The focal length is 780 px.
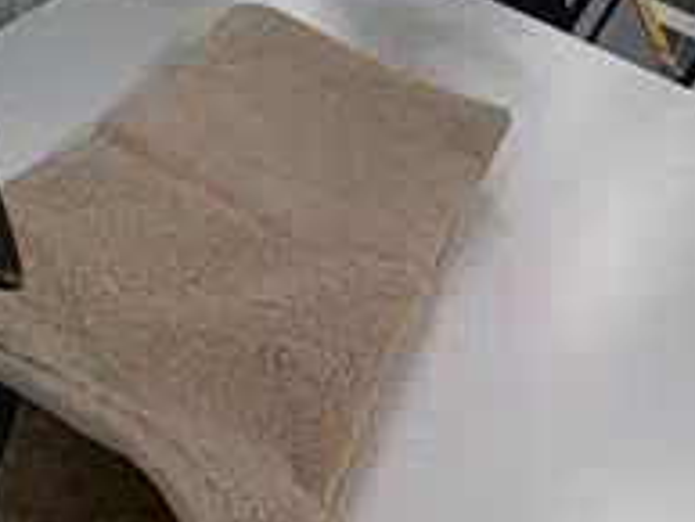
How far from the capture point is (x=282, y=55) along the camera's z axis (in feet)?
1.525

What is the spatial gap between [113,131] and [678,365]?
0.302m

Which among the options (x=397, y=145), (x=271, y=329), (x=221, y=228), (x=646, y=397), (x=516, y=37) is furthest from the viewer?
(x=516, y=37)

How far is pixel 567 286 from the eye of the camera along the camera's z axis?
0.429 m

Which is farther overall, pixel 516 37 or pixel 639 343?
pixel 516 37

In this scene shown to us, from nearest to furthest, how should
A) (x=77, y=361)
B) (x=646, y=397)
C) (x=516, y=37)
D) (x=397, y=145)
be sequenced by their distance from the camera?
(x=77, y=361) < (x=646, y=397) < (x=397, y=145) < (x=516, y=37)

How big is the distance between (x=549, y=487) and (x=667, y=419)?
0.096 metres

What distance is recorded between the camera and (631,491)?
32.2cm

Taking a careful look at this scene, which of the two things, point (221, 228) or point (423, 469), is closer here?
point (423, 469)

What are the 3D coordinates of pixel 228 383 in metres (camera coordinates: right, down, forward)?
(-0.040, 0.041, 0.259)

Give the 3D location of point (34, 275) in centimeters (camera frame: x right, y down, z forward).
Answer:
(-11.1, 0.5, 26.9)

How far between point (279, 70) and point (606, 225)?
22.4 centimetres

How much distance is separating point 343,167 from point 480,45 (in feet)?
1.051

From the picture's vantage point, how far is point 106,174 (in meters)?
0.332

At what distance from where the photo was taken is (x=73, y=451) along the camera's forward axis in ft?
0.723

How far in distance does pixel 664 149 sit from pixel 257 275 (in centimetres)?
45.0

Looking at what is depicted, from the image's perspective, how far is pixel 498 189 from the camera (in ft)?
1.595

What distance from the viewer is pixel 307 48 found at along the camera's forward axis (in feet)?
1.569

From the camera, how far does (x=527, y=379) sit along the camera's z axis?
1.156 ft

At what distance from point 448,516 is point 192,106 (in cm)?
23.8

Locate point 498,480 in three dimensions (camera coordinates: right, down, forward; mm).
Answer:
(57, 84, 298)

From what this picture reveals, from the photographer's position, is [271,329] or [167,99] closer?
[271,329]

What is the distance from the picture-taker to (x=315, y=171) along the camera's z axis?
395 millimetres
